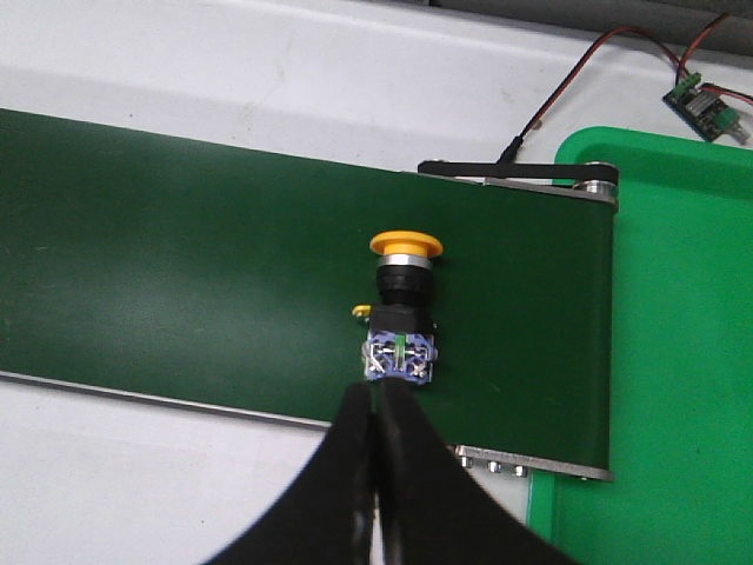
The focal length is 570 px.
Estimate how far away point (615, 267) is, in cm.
39.0
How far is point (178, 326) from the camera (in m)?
0.30
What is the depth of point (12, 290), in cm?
30.3
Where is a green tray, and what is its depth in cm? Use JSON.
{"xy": [675, 505], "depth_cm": 34.3}
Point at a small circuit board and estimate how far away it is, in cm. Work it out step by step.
Pixel: (699, 106)
Opposite edges: (694, 130), (723, 101)
Size in pixels = √((723 − 694)² + (130 − 101)²) = 41 px
Physical size ≈ 2.9 cm
Distance = focal length × physical size / size in pixels = 570 × 2.9 / 41 = 40.3 cm
